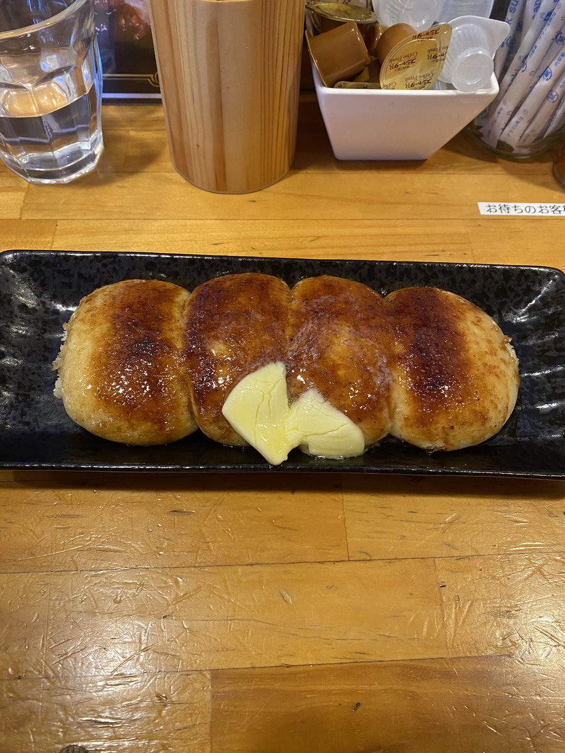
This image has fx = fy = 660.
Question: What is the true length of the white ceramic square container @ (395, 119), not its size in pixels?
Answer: 89 mm.

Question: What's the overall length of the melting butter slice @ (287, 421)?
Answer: 58 mm.

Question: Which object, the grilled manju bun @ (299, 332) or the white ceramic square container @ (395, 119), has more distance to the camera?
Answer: The white ceramic square container.

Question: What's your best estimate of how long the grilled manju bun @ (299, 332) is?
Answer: 187 mm.

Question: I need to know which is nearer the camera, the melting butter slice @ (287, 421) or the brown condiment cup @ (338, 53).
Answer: The melting butter slice.

